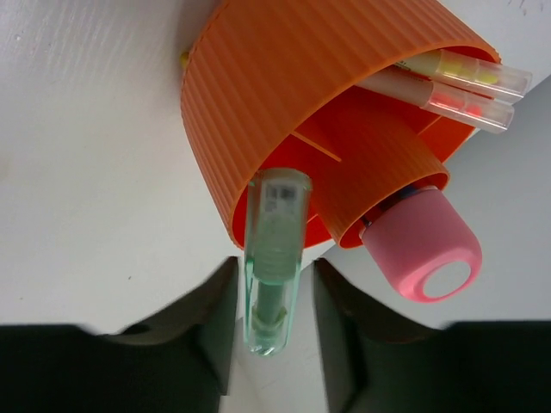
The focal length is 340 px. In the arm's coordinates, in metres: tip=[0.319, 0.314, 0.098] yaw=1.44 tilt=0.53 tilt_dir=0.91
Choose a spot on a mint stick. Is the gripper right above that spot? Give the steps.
Mint stick: pixel (274, 258)
Going straight down, the gripper lands at: (184, 87)
Error right in the image ~ -0.004 m
Error up in the image ~ 0.029 m (as if seen from straight overhead; perspective puts the point's pixel below the landing spot)
Image right, in the arm's axes = (cos(yaw), sin(yaw)) = (cos(1.44), sin(1.44)) = (0.130, 0.991)
Image up, in the arm's axes = (-sin(yaw), cos(yaw)) = (-0.991, 0.130)
Move = error right * image right + error up * image up = -0.004 * (0.130, 0.991) + 0.029 * (-0.991, 0.130) = (-0.029, 0.000) m
New position = tip + move = (0.319, 0.314) + (-0.029, 0.000) = (0.290, 0.314) m
Length of the move = sqrt((-0.029)**2 + 0.000**2) = 0.029 m
Lined up (within 0.02 m)? 0.029 >= 0.02, so no
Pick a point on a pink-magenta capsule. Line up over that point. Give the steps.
Pink-magenta capsule: pixel (422, 245)
Going straight down, the gripper lands at: (184, 87)
Error right in the image ~ 0.054 m
Error up in the image ~ 0.013 m (as if seen from straight overhead; perspective puts the point's pixel below the landing spot)
Image right, in the arm's axes = (cos(yaw), sin(yaw)) = (cos(1.44), sin(1.44)) = (0.130, 0.991)
Image up, in the arm's axes = (-sin(yaw), cos(yaw)) = (-0.991, 0.130)
Move = error right * image right + error up * image up = 0.054 * (0.130, 0.991) + 0.013 * (-0.991, 0.130) = (-0.006, 0.055) m
New position = tip + move = (0.319, 0.314) + (-0.006, 0.055) = (0.313, 0.369) m
Length of the move = sqrt((-0.006)**2 + 0.055**2) = 0.055 m
Already lined up (within 0.02 m)? 0.055 >= 0.02, so no
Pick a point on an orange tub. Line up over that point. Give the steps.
Orange tub: pixel (284, 95)
Going straight down, the gripper lands at: (184, 87)
Error right in the image ~ 0.021 m
Error up in the image ~ 0.058 m (as if seen from straight overhead; perspective puts the point's pixel below the landing spot)
Image right, in the arm's axes = (cos(yaw), sin(yaw)) = (cos(1.44), sin(1.44)) = (0.130, 0.991)
Image up, in the arm's axes = (-sin(yaw), cos(yaw)) = (-0.991, 0.130)
Move = error right * image right + error up * image up = 0.021 * (0.130, 0.991) + 0.058 * (-0.991, 0.130) = (-0.055, 0.028) m
New position = tip + move = (0.319, 0.314) + (-0.055, 0.028) = (0.264, 0.342) m
Length of the move = sqrt((-0.055)**2 + 0.028**2) = 0.062 m
Already lined up (within 0.02 m)? 0.062 >= 0.02, so no
